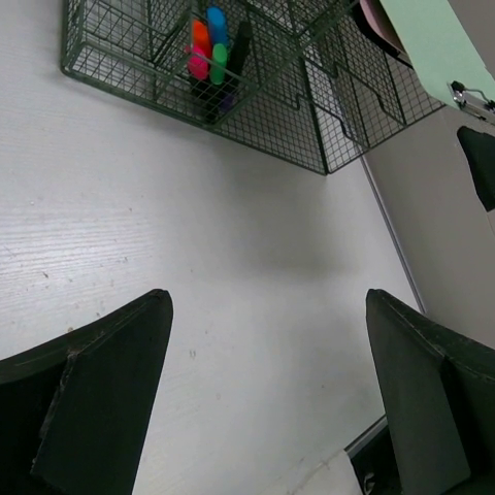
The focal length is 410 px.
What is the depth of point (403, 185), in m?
0.767
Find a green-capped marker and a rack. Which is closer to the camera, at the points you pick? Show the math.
Green-capped marker: at (220, 52), depth ≈ 39.5 cm
Rack: at (318, 79), depth ≈ 74.4 cm
Comparison: 39.5 < 74.4
Closer to the camera: green-capped marker
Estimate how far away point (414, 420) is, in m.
0.096
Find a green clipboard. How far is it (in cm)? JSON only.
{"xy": [441, 52], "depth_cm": 40.4}
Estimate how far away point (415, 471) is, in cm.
9.6
